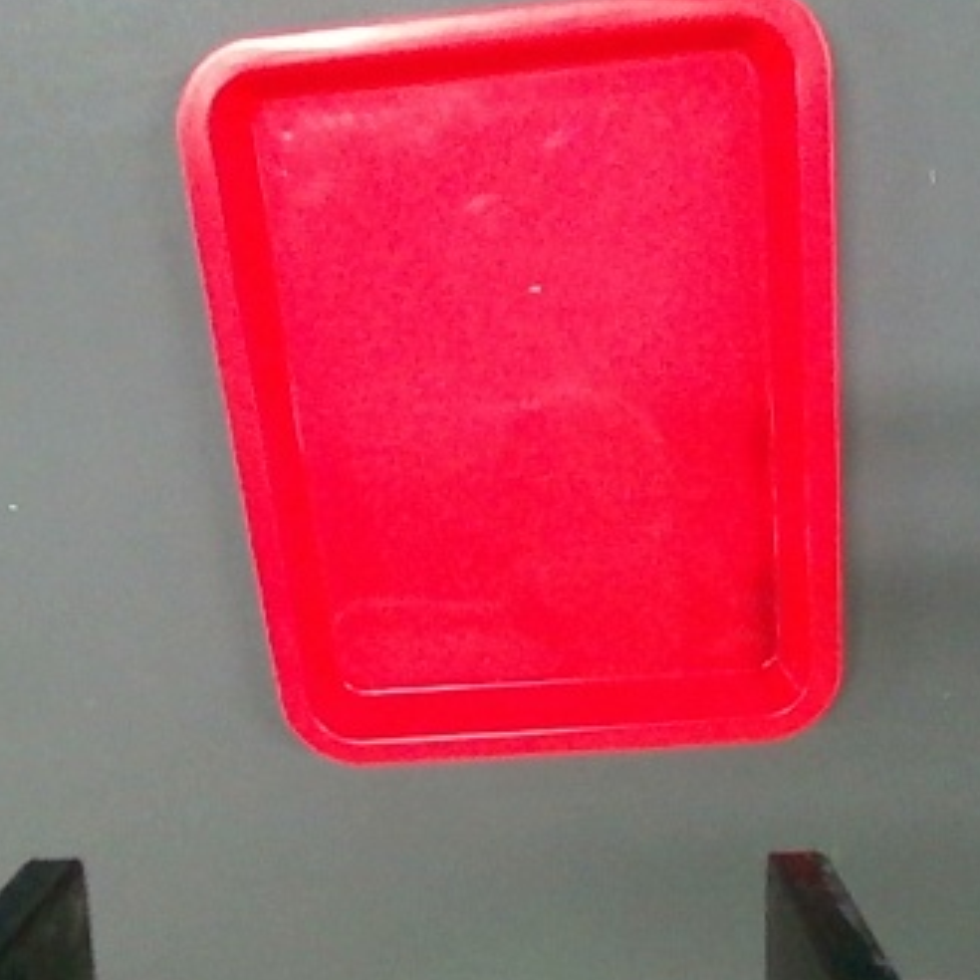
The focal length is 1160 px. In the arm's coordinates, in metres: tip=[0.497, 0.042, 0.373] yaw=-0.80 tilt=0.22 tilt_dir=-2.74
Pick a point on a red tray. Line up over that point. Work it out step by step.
Red tray: at (527, 363)
Where the gripper would land: (546, 393)
Gap right in the image ~ -0.009 m
Gap up in the image ~ 0.014 m
Image right, in the arm's axes = (cos(yaw), sin(yaw)) = (cos(-0.80), sin(-0.80)) = (0.697, -0.717)
Image up, in the arm's axes = (-sin(yaw), cos(yaw)) = (0.717, 0.697)
Move = gap right * image right + gap up * image up = -0.009 * (0.697, -0.717) + 0.014 * (0.717, 0.697) = (0.004, 0.016) m
Target = tip + move = (0.497, 0.042) + (0.004, 0.016) = (0.501, 0.058) m
Length of the move = sqrt(0.004**2 + 0.016**2) = 0.016 m
Lined up already (within 0.02 m)? 0.016 < 0.02, so yes
